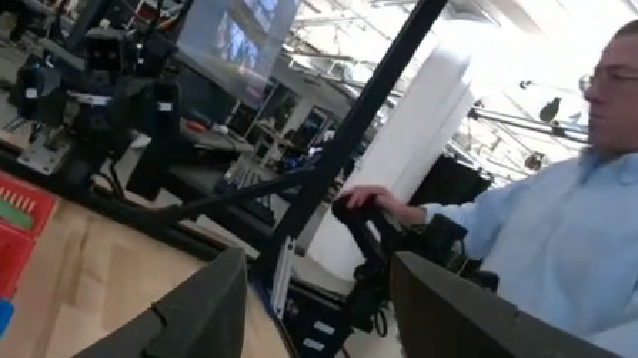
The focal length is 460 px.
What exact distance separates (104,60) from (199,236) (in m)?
0.261

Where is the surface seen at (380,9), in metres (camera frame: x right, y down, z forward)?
(0.544, -1.539, 4.278)

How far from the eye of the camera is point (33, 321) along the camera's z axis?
33.1cm

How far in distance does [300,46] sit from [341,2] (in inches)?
21.75

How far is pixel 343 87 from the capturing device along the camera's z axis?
4.021 m

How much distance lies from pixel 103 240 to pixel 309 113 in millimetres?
3568

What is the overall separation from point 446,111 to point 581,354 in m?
2.962

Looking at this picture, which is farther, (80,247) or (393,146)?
(393,146)

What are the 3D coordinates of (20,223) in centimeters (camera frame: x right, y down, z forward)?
(-27.5, 4.1, 40.0)

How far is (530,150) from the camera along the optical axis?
4.188 m

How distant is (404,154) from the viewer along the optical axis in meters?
2.939

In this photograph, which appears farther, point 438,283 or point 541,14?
point 541,14

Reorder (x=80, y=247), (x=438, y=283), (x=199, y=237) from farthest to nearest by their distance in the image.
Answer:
1. (x=199, y=237)
2. (x=80, y=247)
3. (x=438, y=283)

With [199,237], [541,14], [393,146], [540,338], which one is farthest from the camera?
[541,14]

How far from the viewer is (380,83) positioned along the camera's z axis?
0.696m

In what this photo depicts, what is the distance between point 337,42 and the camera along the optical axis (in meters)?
4.312

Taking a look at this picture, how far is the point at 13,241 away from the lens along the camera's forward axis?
330mm

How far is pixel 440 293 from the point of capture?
8.3 centimetres

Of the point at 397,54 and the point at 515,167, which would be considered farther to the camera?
the point at 515,167

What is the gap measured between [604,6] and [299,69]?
7.456 feet

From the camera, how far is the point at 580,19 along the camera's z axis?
3.520m

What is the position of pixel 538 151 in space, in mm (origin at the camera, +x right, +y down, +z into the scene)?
(1882, -232, 4159)

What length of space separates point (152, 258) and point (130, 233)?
5.0 centimetres
